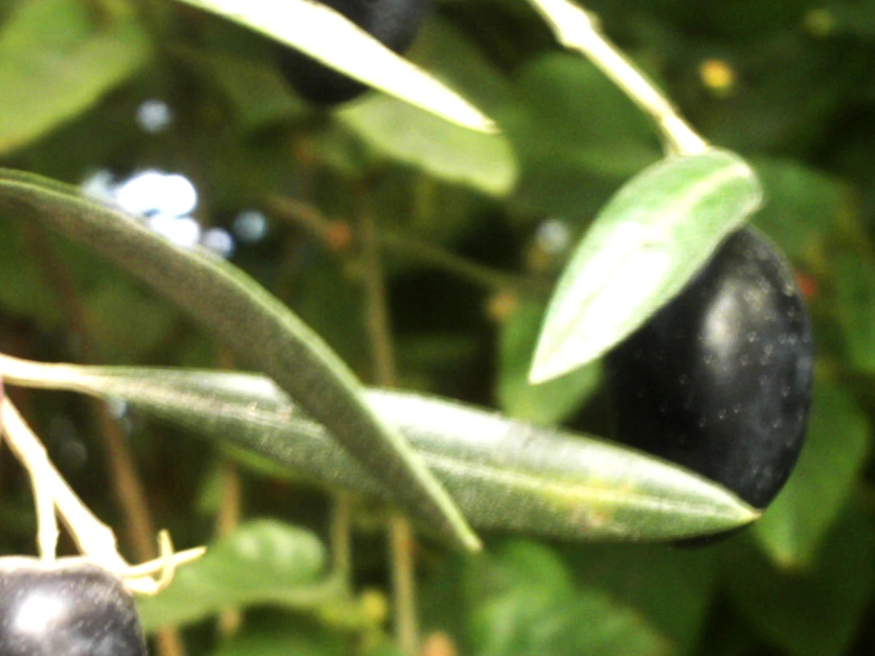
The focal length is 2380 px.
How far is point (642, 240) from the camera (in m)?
0.165
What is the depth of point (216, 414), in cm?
17.9
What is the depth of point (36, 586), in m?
0.159
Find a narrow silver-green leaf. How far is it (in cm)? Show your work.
Location: (446, 443)
Edge pixels: (9, 365), (748, 521)
Size in pixels = √((748 - 9)² + (521 - 365)²) = 755 px
True size ≈ 5.3 cm
Depth = focal length × true size / size in pixels = 2380 × 5.3 / 755 = 16.7 cm
